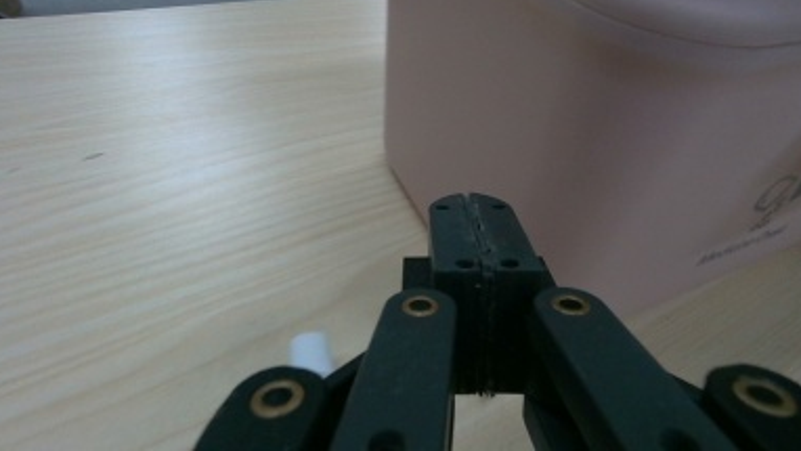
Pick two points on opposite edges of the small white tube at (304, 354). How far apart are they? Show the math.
Real size ≈ 1.3 cm
Opposite edges: (290, 354), (330, 354)
Size in pixels = 330 - 290 = 40 px
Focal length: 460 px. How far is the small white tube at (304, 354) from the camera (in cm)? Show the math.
Distance from the camera = focal length · real size / size in pixels = 460 · 1.3 / 40 = 14.9 cm
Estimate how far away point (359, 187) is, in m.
0.240
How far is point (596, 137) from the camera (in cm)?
11.9
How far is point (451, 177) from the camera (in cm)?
18.7
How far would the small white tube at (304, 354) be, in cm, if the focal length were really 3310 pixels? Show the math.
Distance from the camera = focal length · real size / size in pixels = 3310 · 1.3 / 40 = 107.6 cm
